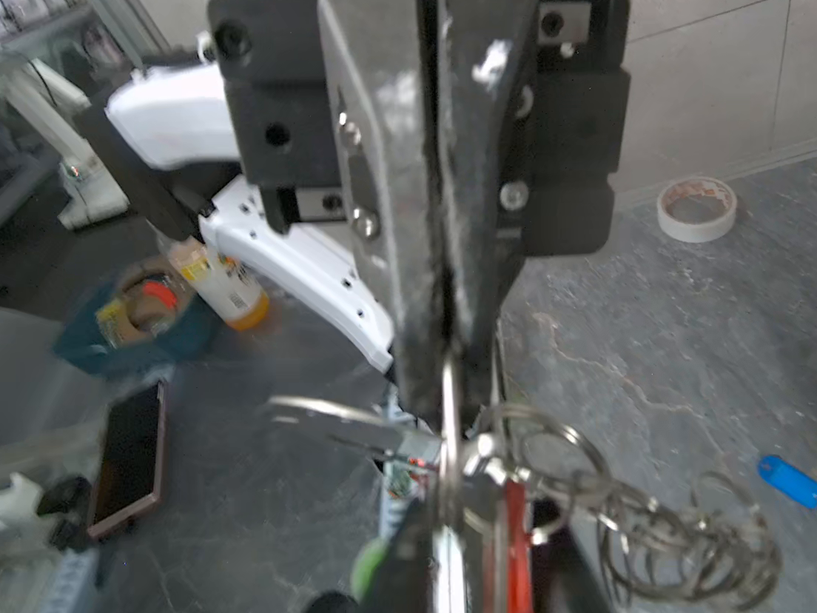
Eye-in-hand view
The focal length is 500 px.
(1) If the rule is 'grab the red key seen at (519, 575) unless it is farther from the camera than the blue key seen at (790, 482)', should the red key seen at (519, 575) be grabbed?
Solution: yes
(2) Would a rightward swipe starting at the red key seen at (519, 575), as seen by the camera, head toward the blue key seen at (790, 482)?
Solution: yes
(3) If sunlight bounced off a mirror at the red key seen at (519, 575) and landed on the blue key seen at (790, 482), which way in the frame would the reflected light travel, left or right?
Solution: right
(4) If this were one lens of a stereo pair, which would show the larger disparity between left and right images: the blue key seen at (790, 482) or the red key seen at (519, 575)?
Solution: the red key
